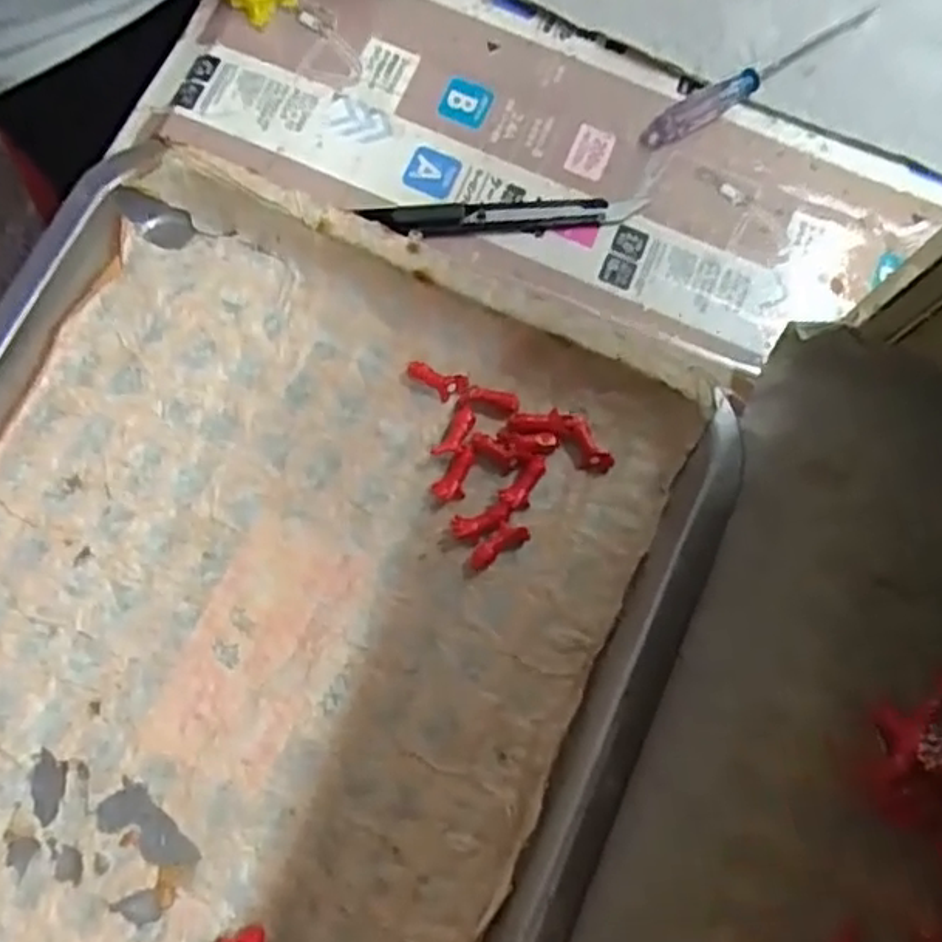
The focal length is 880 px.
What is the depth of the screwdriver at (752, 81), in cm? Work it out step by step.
Edges: (642, 147), (871, 6)
True size across the view ≈ 11.6 cm
Size in pixels = √((871 - 642)² + (147 - 6)²) = 269 px
Distance = focal length · true size / size in pixels = 880 · 11.6 / 269 = 37.9 cm
